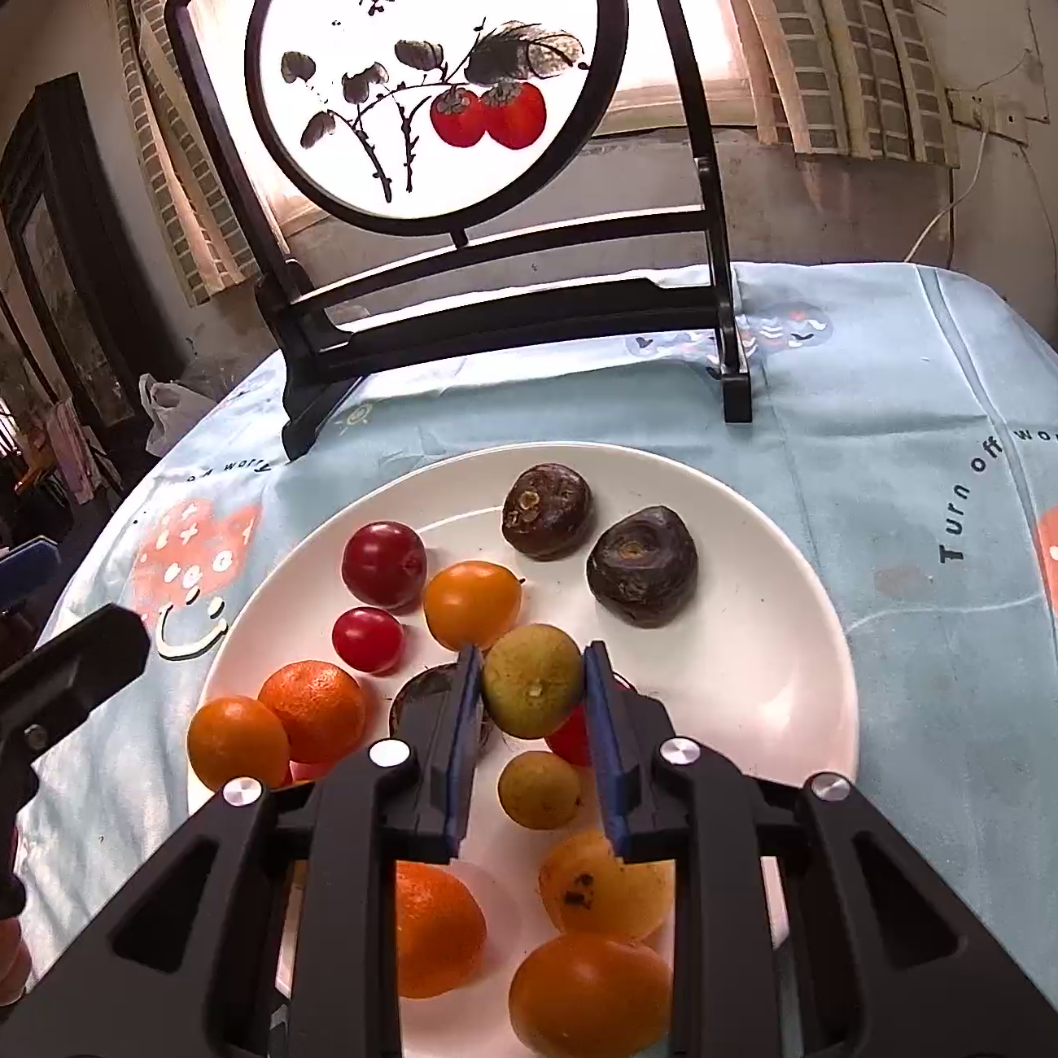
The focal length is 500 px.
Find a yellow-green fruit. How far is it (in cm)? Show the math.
Location: (534, 679)
Opposite edges: (533, 623), (533, 739)
Apparent size = 739 − 623 = 116 px
Actual size ≈ 2.7 cm
Depth = focal length × actual size / apparent size = 500 × 2.7 / 116 = 11.6 cm
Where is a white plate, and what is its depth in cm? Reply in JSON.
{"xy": [771, 651], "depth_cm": 16.0}
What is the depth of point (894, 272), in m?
0.340
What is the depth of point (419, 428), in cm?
33.4
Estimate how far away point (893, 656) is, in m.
0.143
